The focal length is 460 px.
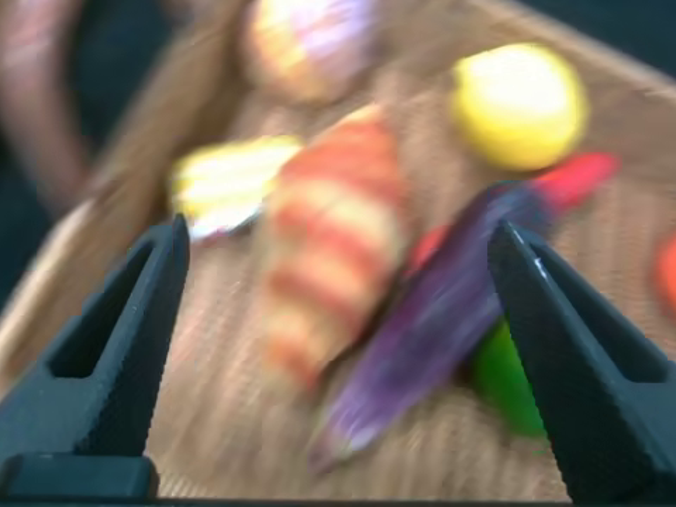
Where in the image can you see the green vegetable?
(506,380)

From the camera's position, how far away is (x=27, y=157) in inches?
9.49

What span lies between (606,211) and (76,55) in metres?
0.361

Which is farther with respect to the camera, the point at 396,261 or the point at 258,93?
the point at 258,93

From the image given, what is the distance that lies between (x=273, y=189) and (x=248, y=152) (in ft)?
0.121

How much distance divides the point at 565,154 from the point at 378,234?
18.0cm

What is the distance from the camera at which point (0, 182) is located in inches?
9.11

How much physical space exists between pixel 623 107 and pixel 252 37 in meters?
0.242

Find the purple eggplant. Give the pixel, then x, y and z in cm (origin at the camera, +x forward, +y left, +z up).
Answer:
[434,331], at (21.2, -4.3, -3.6)

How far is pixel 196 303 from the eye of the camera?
23.7cm

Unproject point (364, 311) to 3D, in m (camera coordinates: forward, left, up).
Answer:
(0.215, -0.012, -0.027)

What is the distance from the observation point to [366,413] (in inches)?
8.48

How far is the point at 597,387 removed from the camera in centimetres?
8.6

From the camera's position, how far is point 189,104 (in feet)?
0.784

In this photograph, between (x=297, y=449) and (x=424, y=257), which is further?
(x=424, y=257)

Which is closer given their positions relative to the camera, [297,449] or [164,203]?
[297,449]

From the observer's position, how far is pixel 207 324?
0.235 m

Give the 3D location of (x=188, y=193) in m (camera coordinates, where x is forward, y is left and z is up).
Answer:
(0.227, 0.076, 0.030)

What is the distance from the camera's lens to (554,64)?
28.4 cm
